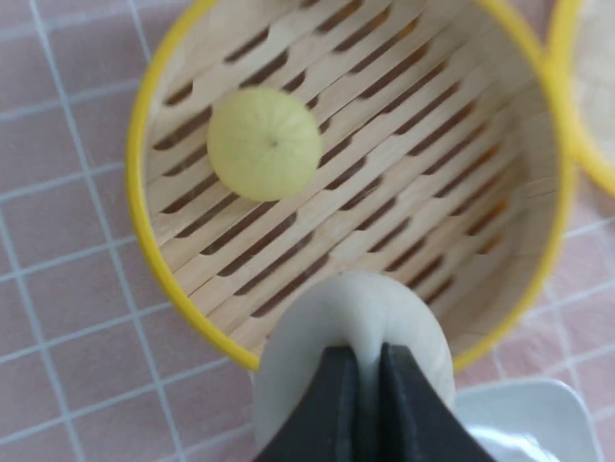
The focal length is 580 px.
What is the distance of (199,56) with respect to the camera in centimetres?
30.6

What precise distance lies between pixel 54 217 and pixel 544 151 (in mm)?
265

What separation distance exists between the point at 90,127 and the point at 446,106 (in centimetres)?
19.7

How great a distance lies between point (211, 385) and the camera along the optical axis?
1.070 ft

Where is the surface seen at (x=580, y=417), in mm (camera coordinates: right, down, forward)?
(175, 120, 363)

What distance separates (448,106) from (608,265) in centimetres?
16.2

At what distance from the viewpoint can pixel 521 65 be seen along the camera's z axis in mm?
300

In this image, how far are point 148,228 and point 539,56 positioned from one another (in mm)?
216

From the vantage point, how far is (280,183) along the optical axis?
29.4 centimetres

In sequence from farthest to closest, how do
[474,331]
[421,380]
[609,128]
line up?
[609,128]
[474,331]
[421,380]

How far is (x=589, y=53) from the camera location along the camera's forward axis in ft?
1.21

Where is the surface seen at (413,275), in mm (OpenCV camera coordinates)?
(59, 25, 319)

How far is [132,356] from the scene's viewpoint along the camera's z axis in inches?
12.64

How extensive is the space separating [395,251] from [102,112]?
0.18 metres

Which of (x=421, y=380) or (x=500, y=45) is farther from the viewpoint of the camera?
(x=500, y=45)

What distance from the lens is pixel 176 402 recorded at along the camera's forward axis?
322mm

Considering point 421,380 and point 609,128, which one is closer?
point 421,380

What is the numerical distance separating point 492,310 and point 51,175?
246 millimetres

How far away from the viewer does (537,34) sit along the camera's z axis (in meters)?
0.36

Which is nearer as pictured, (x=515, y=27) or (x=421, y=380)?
(x=421, y=380)

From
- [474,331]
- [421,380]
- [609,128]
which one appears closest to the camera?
[421,380]

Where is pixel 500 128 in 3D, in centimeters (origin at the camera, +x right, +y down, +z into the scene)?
(10.7, -5.7, 31.6)

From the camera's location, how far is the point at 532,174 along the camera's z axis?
30.8cm
